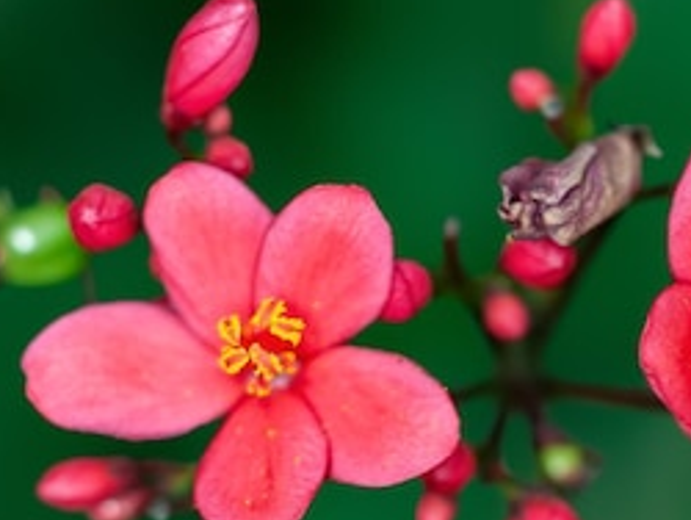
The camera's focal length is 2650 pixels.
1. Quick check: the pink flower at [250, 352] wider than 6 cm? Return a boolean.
false
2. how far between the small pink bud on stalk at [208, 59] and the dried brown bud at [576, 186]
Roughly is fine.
Somewhere around 3 cm.
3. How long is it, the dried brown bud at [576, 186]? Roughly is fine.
Around 1 cm long.
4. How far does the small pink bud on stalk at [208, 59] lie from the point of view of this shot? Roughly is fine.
The camera is 18 cm from the small pink bud on stalk at [208, 59].
